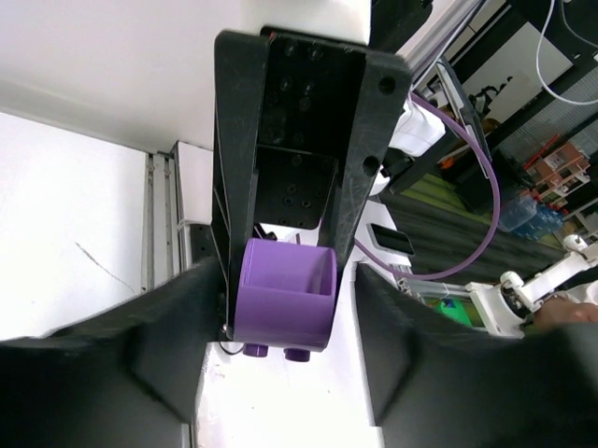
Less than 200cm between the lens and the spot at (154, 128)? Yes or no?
Yes
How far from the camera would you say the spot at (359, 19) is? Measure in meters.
About 0.163m
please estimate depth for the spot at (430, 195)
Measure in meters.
About 3.554m
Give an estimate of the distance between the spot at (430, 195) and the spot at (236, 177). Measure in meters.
About 3.651m
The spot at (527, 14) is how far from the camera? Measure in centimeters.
About 60.3cm
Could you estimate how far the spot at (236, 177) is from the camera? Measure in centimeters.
About 15.4cm
